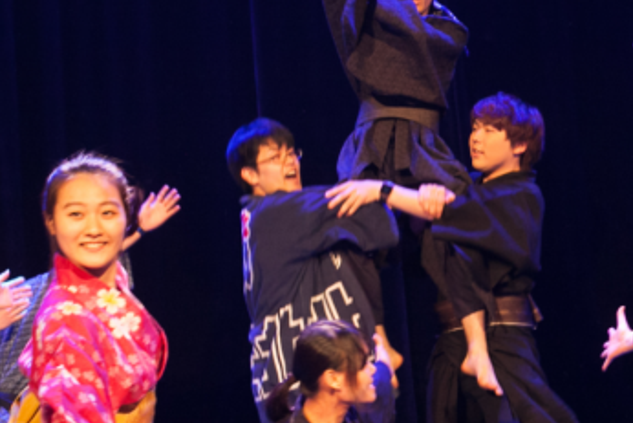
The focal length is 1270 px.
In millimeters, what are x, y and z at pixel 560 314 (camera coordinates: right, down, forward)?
(886, 371, 4554)

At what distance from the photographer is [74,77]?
184 inches

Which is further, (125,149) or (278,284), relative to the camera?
(125,149)

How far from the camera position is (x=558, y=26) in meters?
4.66

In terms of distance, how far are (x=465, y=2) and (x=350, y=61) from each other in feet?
3.33

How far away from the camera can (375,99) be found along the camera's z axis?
12.8 feet

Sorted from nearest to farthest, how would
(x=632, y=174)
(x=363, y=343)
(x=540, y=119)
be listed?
(x=363, y=343) < (x=540, y=119) < (x=632, y=174)

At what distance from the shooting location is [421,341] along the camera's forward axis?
178 inches

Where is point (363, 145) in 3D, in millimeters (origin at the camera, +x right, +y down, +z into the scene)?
(143, -198, 3867)

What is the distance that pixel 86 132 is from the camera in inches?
183

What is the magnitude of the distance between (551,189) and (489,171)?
78cm

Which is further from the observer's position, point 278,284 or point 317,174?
point 317,174

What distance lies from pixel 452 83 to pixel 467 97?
0.08 metres

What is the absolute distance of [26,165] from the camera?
464 cm

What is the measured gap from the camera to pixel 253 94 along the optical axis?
4.67 metres

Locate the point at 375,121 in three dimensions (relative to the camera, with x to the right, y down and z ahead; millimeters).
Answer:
(182, -271, 3879)

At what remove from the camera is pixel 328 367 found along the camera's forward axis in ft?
10.3

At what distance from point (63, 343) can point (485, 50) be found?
2.64m

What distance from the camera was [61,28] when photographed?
4703mm

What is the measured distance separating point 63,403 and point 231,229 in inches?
90.0

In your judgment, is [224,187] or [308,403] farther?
[224,187]

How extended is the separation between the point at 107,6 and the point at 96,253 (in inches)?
90.6

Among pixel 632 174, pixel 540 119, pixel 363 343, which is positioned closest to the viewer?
pixel 363 343
